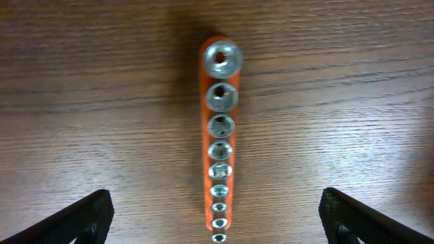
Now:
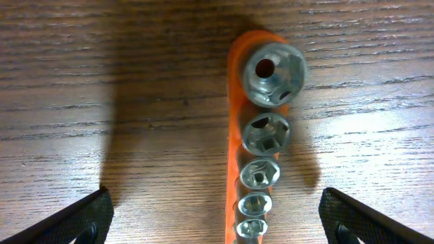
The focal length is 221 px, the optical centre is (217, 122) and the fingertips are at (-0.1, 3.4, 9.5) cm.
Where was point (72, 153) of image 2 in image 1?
[93, 123]
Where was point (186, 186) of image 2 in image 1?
[176, 149]
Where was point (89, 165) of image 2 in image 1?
[104, 132]
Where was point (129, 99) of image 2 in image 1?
[136, 82]
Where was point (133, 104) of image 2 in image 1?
[138, 86]
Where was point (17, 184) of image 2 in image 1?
[53, 148]
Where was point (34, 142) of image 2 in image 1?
[70, 115]
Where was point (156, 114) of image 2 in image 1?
[153, 92]
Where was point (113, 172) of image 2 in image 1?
[122, 138]
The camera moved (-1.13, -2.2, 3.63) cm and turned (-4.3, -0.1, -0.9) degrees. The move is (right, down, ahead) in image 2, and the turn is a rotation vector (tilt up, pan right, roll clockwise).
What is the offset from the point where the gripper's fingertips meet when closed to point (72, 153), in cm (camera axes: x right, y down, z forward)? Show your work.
Same point in image 1: (93, 123)
Lens distortion: small
Without the rotation = (93, 123) rotated by (4.3, 0.1, 0.9) degrees = (93, 104)
Disparity in y = 104 - 153 = -49 px
Pixels from centre = 104 - 122 = -18 px
Depth = (focal length · move down - pixels from centre · move ahead) / disparity = (221 · (-2.2) - (-18) · 3.63) / (-49) = (-486.2 - (-65.34)) / (-49) = -420.86 / (-49) = 8.6 cm
Right of the camera = (x - centre x) · depth / focal length = (72 - 217) · 8.6 / 221 = -5.6 cm
Down from the camera = (y - centre y) · depth / focal length = (153 - 122) · 8.6 / 221 = 1.2 cm
From the fingertips = (right, down, depth) - fingertips = (-5.6, 1.2, 8.6) - (-0.1, 3.4, 9.5) = (-5.5, -2.2, -0.9) cm
Would closing now pinch that exact spot? no
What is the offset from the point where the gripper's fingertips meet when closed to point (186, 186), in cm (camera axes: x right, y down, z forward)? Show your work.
Same point in image 1: (176, 149)
Lens distortion: small
Without the rotation = (176, 149) rotated by (4.3, 0.1, 0.9) degrees = (176, 132)
Disparity in y = 132 - 186 = -54 px
Pixels from centre = 132 - 122 = 10 px
Depth = (focal length · move down - pixels from centre · move ahead) / disparity = (221 · (-2.2) - 10 · 3.63) / (-54) = (-486.2 - 36.3) / (-54) = -522.5 / (-54) = 9.7 cm
Right of the camera = (x - centre x) · depth / focal length = (186 - 217) · 9.7 / 221 = -1.4 cm
Down from the camera = (y - centre y) · depth / focal length = (186 - 122) · 9.7 / 221 = 2.8 cm
From the fingertips = (right, down, depth) - fingertips = (-1.4, 2.8, 9.7) - (-0.1, 3.4, 9.5) = (-1.3, -0.6, 0.2) cm
Would closing now pinch that exact spot? yes
